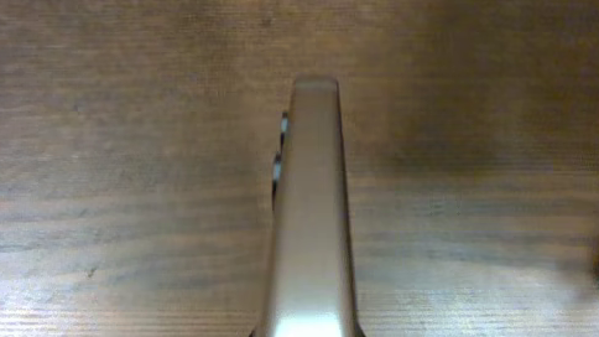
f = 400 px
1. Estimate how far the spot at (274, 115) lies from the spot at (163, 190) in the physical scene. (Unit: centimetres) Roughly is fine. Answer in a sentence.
The actual distance between the spot at (163, 190) and the spot at (274, 115) is close to 4cm.
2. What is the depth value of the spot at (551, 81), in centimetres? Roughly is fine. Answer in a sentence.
The distance from the camera to the spot at (551, 81) is 12cm.
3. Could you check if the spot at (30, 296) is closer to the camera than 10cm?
no
